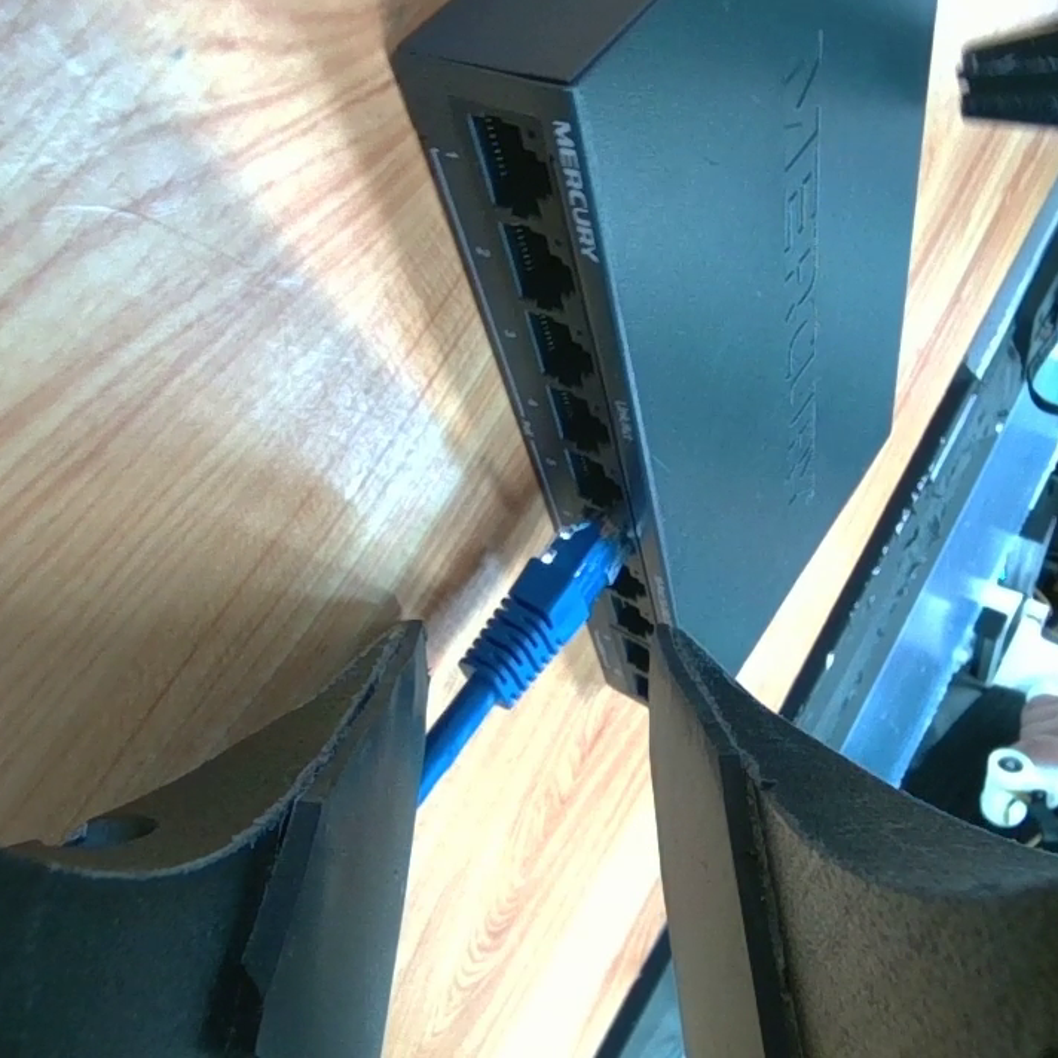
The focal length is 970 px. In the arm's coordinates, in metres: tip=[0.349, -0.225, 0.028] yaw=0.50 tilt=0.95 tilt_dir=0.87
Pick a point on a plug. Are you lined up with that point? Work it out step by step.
Plug: at (543, 608)
Where the gripper would land if it went straight down: (517, 645)
Gap right in the picture ≈ 0.006 m
Gap up in the picture ≈ 0.005 m
Picture right, in the arm's axes = (cos(yaw), sin(yaw)) = (cos(0.50), sin(0.50)) = (0.878, 0.479)
Picture up, in the arm's axes = (-sin(yaw), cos(yaw)) = (-0.479, 0.878)
Move = gap right · picture right + gap up · picture up = 0.006 · (0.878, 0.479) + 0.005 · (-0.479, 0.878) = (0.003, 0.007) m
Target = tip + move = (0.349, -0.225) + (0.003, 0.007) = (0.352, -0.218) m
Length of the move = √(0.003² + 0.007²) = 0.008 m
Lined up (within 0.02 m)? 0.008 < 0.02, so yes
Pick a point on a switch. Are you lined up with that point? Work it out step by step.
Switch: at (739, 257)
Where the gripper would land if it went straight down: (517, 645)
Gap right in the picture ≈ 0.040 m
Gap up in the picture ≈ 0.054 m
Picture right, in the arm's axes = (cos(yaw), sin(yaw)) = (cos(0.50), sin(0.50)) = (0.878, 0.479)
Picture up, in the arm's axes = (-sin(yaw), cos(yaw)) = (-0.479, 0.878)
Move = gap right · picture right + gap up · picture up = 0.040 · (0.878, 0.479) + 0.054 · (-0.479, 0.878) = (0.009, 0.067) m
Target = tip + move = (0.349, -0.225) + (0.009, 0.067) = (0.358, -0.158) m
Length of the move = √(0.009² + 0.067²) = 0.068 m
Lined up (within 0.02 m)? 0.068 ≥ 0.02, so no
